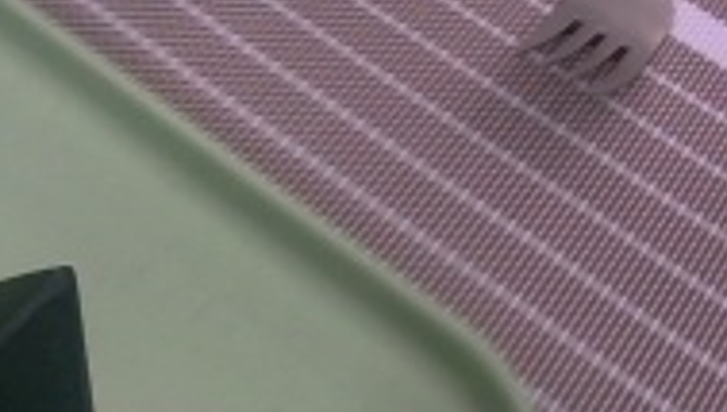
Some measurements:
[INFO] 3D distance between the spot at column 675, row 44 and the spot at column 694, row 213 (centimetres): 4
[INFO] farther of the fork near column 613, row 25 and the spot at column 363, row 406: fork near column 613, row 25
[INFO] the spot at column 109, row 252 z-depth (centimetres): 15
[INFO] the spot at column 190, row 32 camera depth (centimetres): 18
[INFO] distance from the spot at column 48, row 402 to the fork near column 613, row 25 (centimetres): 15
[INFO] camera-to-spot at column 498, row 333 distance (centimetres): 15
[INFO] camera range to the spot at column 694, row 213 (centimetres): 16
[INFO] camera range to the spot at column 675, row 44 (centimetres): 18
